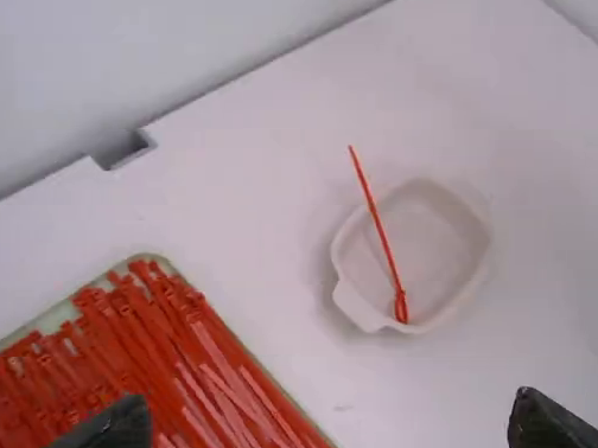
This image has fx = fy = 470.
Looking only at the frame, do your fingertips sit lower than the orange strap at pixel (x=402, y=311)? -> Yes.
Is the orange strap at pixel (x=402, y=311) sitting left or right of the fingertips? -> The orange strap at pixel (x=402, y=311)? right.
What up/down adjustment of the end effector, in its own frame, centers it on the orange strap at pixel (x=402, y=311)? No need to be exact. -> The gripper should go 21 cm down.
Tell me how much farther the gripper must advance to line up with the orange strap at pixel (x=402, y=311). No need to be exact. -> 35 cm from the fingertips.
